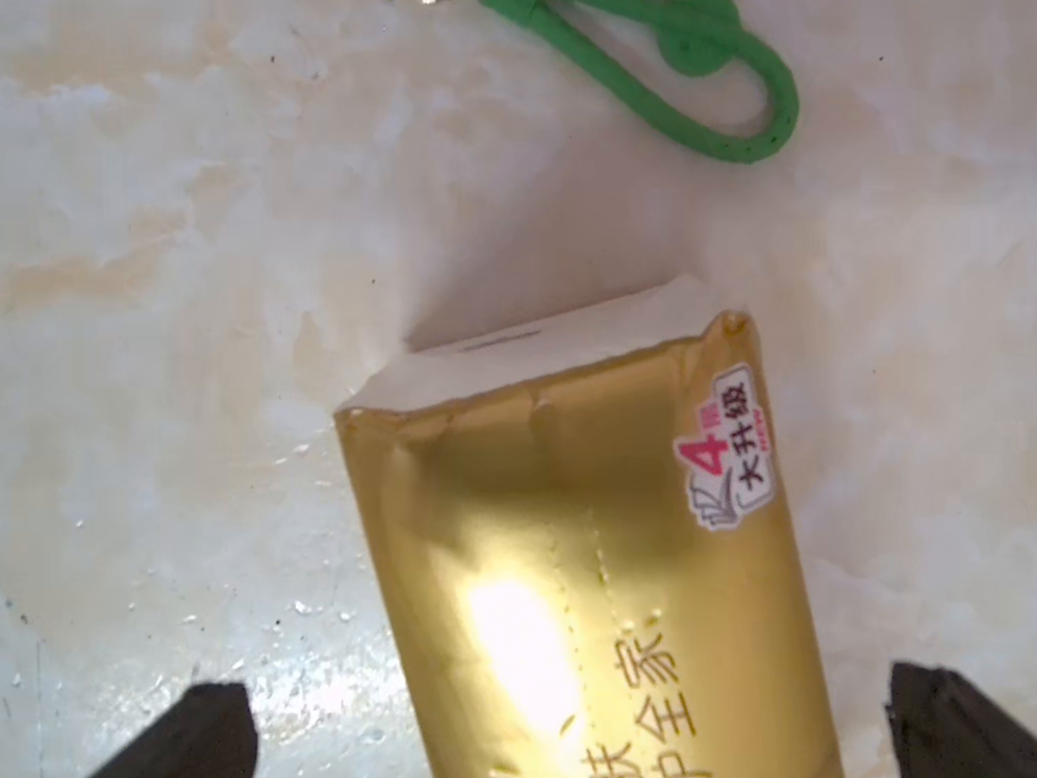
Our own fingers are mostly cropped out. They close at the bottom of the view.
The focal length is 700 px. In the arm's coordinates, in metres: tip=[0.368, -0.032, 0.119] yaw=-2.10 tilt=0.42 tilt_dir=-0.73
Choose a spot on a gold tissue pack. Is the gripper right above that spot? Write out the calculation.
Gold tissue pack: at (590, 587)
Where the gripper would land: (556, 627)
Error right in the picture ≈ 0.006 m
Error up in the picture ≈ 0.007 m
Picture right, in the arm's axes = (cos(yaw), sin(yaw)) = (cos(-2.10), sin(-2.10)) = (-0.505, -0.863)
Picture up, in the arm's axes = (-sin(yaw), cos(yaw)) = (0.863, -0.505)
Move = error right × picture right + error up × picture up = 0.006 × (-0.505, -0.863) + 0.007 × (0.863, -0.505) = (0.003, -0.009) m
New position = tip + move = (0.368, -0.032) + (0.003, -0.009) = (0.371, -0.041) m
Distance to move = √(0.003² + (-0.009)²) = 0.009 m
Lined up (within 0.02 m)? 0.009 < 0.02, so yes
